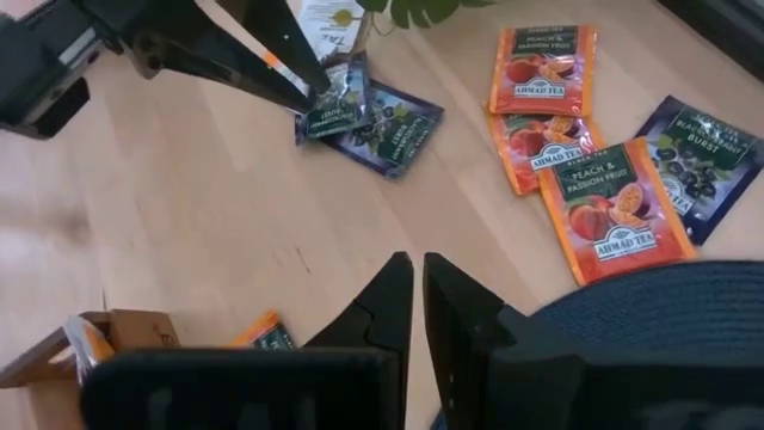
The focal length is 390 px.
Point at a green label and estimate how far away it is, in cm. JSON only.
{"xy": [553, 41], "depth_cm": 27.8}
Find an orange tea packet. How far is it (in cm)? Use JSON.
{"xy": [540, 141], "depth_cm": 25.9}
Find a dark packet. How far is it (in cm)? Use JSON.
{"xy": [701, 148], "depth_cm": 23.3}
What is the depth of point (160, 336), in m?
0.270
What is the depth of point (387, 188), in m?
0.281
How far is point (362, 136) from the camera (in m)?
0.295
